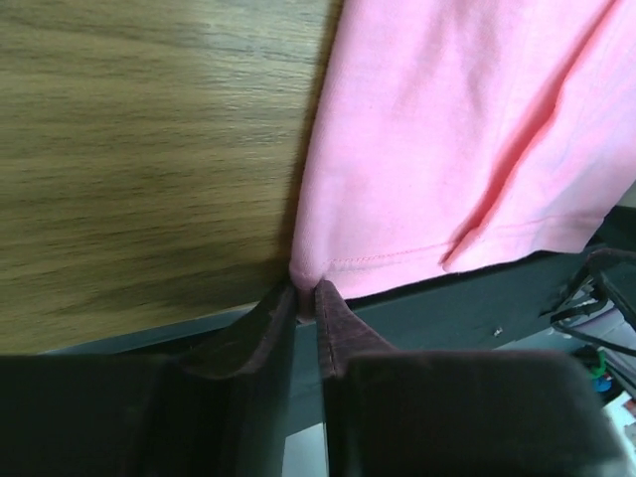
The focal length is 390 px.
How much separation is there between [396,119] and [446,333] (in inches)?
8.05

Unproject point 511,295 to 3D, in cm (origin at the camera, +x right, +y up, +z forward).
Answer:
(14.1, -3.8, 28.7)

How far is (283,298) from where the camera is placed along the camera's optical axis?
0.391ft

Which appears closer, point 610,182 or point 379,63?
point 379,63

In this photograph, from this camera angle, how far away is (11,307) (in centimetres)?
10.1

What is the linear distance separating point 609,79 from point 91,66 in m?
0.175

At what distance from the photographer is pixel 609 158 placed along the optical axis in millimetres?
193

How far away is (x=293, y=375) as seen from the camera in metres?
0.205

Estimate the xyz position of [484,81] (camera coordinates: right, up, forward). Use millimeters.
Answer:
(50, 49, 117)

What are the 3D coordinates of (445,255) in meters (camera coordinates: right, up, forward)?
(0.057, -0.005, 0.178)

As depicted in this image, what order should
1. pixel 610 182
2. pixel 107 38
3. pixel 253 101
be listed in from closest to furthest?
pixel 107 38 < pixel 253 101 < pixel 610 182

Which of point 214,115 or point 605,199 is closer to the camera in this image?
point 214,115

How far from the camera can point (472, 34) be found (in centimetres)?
10.4

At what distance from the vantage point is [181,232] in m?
0.111

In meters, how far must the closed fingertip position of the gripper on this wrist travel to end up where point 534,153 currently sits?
0.105

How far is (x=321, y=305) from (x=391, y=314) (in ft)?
0.357

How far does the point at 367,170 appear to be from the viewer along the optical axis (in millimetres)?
121

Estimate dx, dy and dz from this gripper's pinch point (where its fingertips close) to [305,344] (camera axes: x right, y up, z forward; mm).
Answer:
(-2, -33, 40)

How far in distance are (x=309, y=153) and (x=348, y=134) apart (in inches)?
0.48

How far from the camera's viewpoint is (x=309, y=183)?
0.382 ft

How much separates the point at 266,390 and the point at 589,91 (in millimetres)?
159

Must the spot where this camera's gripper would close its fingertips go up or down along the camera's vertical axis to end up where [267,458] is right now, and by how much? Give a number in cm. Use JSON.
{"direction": "down", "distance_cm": 3.0}

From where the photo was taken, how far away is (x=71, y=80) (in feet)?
0.241

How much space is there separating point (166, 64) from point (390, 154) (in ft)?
0.225

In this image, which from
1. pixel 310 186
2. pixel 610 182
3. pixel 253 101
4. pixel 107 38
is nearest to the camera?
pixel 107 38

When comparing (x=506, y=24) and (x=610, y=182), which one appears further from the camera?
(x=610, y=182)

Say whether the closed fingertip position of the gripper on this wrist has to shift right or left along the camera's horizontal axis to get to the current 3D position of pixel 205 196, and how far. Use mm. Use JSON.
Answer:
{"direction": "left", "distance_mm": 26}
